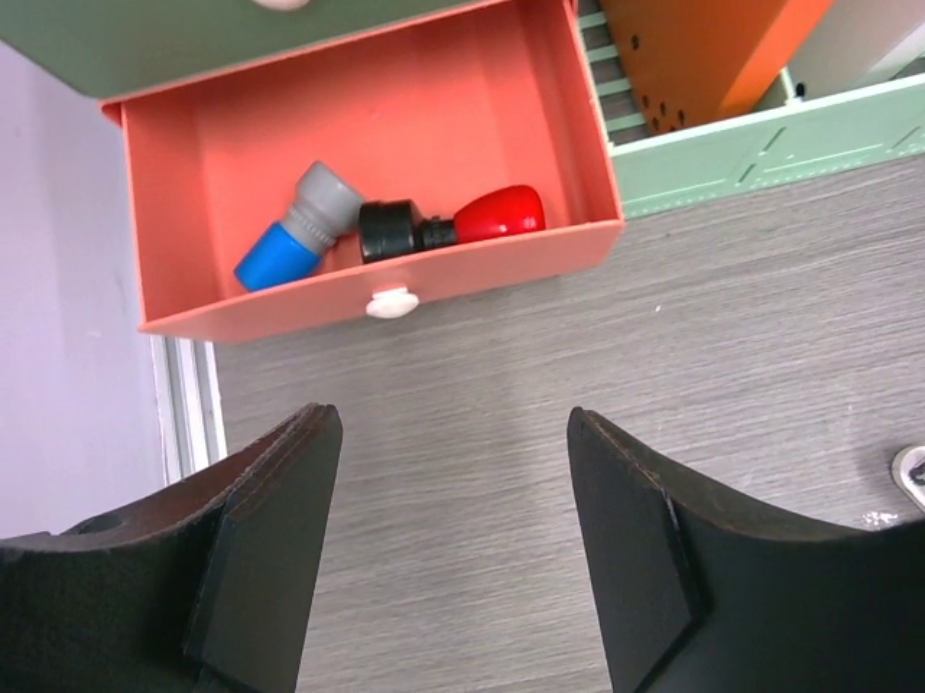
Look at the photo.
(1) distance from fingertips to the grey cap at (323, 212)?
Solution: 135 mm
(2) Is the tool tip left of the grey-capped blue bottle at (291, 249)? Answer yes or no.
Solution: No
(3) What's the along-axis gap between the gripper tips and the grey-capped blue bottle at (291, 249)?
Solution: 110 mm
